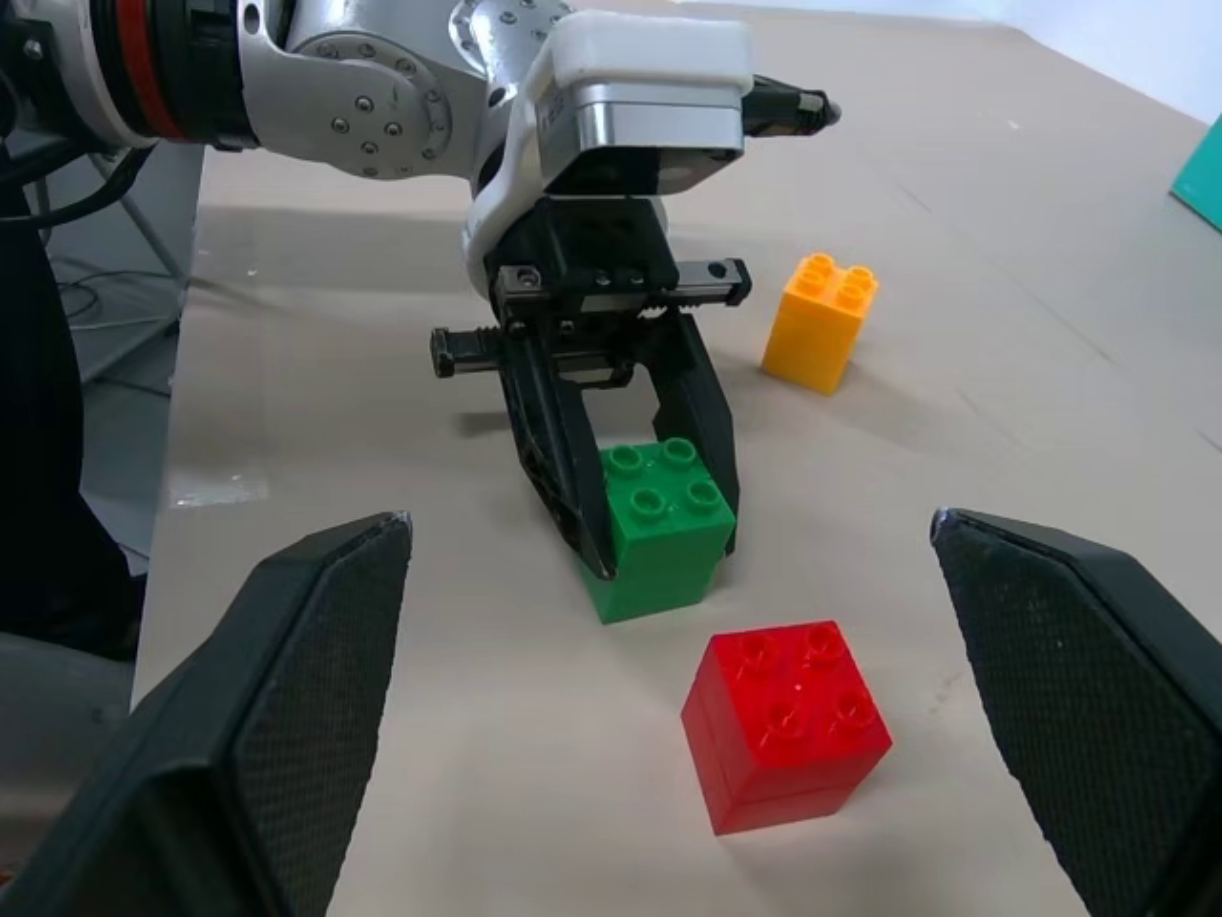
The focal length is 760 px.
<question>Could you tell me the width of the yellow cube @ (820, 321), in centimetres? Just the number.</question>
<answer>3.0</answer>
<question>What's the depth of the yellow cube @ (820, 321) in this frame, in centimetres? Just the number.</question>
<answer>26.8</answer>
